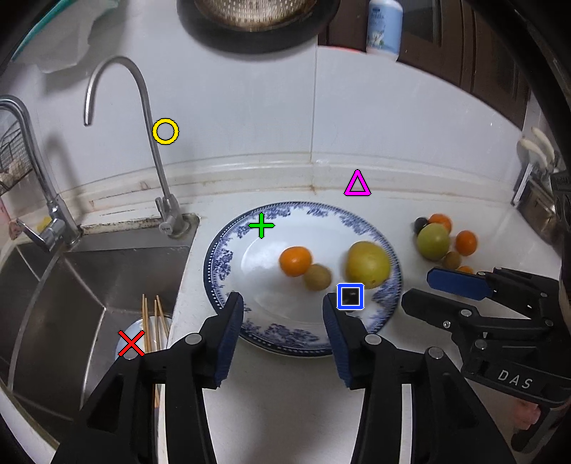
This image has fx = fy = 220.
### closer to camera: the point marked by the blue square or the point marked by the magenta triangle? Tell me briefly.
That would be the point marked by the blue square.

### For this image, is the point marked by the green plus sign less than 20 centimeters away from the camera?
No.

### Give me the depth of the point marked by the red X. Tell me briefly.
The depth is 28.1 centimeters.

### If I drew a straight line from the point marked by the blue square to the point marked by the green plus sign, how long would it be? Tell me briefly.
~15.0 centimeters

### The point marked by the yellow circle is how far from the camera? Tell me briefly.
Approximately 29.1 centimeters.

